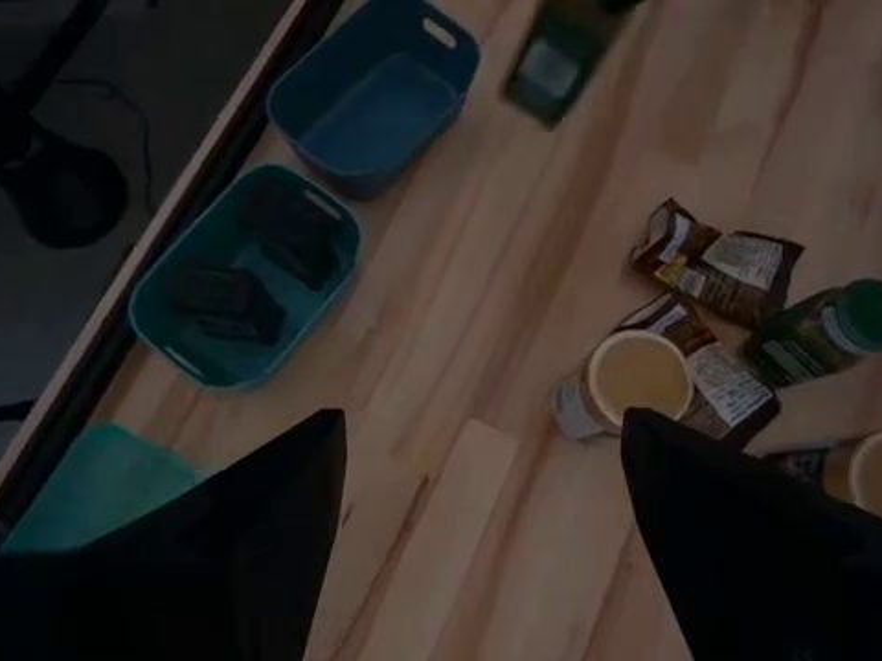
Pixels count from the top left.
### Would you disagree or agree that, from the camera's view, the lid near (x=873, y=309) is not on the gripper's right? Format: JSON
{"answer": "disagree"}

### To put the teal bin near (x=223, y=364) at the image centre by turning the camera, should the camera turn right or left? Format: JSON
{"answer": "left"}

